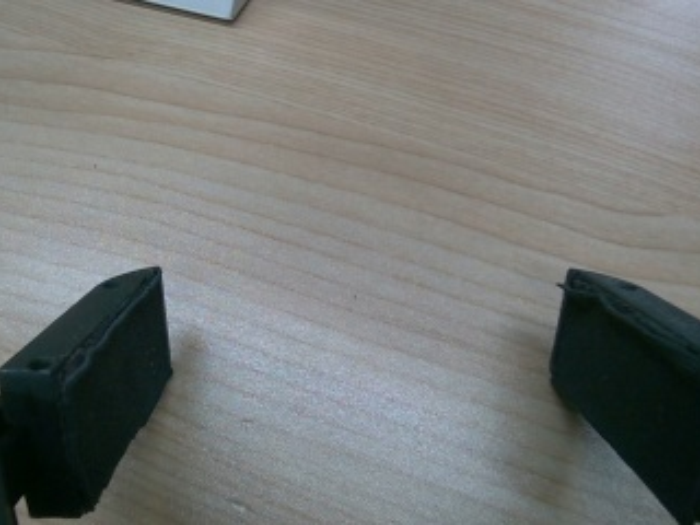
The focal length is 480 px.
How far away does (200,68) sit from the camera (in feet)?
0.459

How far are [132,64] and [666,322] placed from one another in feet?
0.485

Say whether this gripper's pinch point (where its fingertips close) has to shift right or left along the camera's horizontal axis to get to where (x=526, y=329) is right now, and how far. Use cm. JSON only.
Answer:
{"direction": "right", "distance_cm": 3.7}

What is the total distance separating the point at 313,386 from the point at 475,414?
3.3 cm

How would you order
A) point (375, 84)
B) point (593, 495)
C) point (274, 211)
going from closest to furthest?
point (593, 495) → point (274, 211) → point (375, 84)

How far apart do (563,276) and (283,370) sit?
0.068 m

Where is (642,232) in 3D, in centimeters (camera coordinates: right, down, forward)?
(7.1, -0.7, 12.0)

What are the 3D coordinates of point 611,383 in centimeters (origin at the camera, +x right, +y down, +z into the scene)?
(4.0, 1.8, 7.5)

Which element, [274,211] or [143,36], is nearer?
[274,211]

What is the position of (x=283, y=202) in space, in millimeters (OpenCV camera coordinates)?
(-17, -15, 119)

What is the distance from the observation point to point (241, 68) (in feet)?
0.462

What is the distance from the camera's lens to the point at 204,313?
10.5cm

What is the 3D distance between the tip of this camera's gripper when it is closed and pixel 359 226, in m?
0.016

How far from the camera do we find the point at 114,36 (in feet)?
0.477

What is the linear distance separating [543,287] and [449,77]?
0.069 m

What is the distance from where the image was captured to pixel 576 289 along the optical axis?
81mm

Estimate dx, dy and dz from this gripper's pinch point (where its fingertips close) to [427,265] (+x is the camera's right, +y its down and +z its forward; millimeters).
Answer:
(17, -6, 0)

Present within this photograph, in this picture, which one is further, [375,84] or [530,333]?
[375,84]

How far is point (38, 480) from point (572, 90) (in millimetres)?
155

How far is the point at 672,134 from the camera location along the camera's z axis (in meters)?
0.136

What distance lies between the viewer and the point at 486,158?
0.129 m

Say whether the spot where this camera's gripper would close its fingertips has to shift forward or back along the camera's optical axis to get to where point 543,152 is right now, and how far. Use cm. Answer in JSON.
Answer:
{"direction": "forward", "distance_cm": 1.8}

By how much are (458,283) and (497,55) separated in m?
0.079

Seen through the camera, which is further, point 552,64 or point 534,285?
point 552,64

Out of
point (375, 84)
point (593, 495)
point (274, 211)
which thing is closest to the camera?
point (593, 495)

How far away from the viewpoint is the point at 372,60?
0.144 metres

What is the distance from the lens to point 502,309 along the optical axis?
109 millimetres
